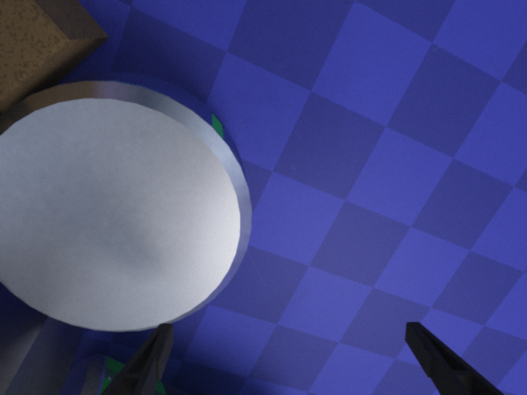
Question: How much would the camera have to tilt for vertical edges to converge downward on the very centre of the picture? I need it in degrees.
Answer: 23°

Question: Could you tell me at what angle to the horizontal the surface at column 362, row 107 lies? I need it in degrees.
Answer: 0°

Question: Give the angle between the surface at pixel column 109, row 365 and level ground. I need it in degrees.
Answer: 67°

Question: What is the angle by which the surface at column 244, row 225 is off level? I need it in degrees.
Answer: 45°

